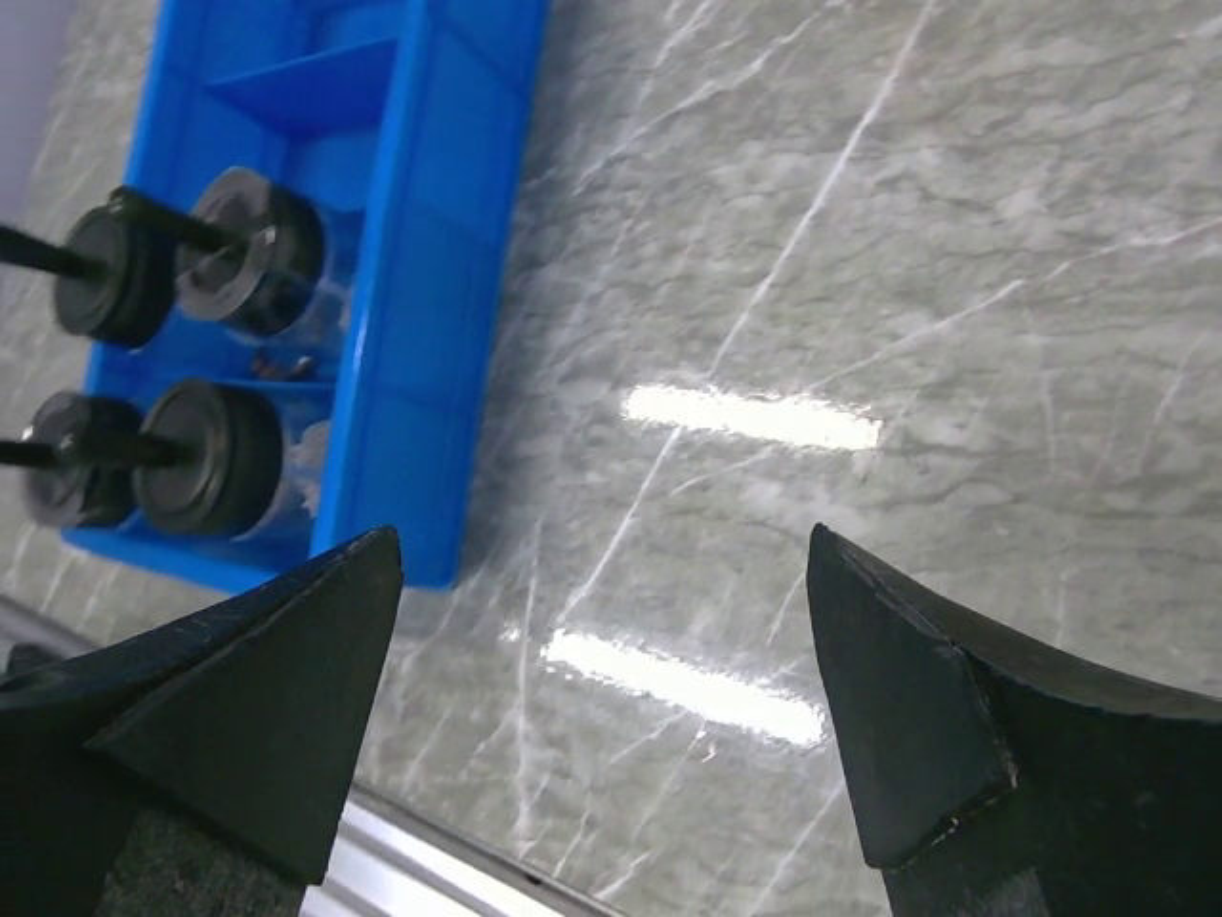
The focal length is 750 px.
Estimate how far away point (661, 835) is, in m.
0.29
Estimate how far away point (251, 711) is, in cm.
9.2
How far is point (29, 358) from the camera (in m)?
0.59
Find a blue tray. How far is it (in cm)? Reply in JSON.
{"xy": [256, 75], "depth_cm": 39.0}
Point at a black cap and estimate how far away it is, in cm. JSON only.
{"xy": [218, 491], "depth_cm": 27.5}
